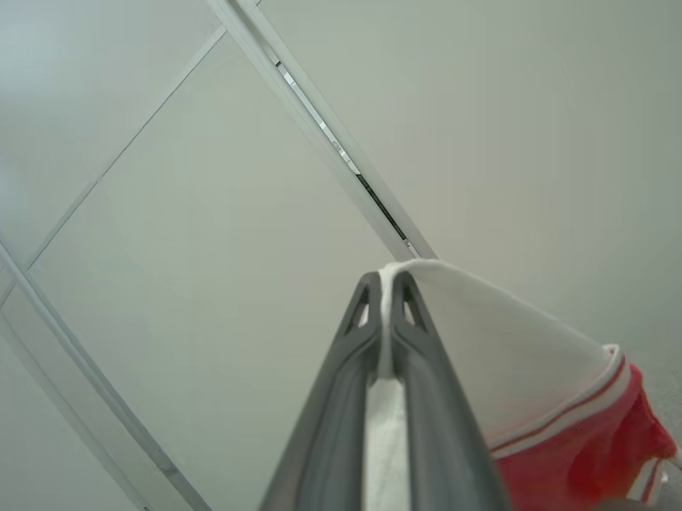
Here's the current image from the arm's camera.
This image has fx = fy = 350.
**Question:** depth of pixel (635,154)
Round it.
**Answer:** 59 centimeters.

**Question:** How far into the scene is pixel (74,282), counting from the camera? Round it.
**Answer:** 107 centimeters.

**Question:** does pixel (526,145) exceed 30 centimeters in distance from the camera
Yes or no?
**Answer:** Yes.

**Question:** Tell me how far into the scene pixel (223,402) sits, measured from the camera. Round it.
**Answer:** 101 centimeters.

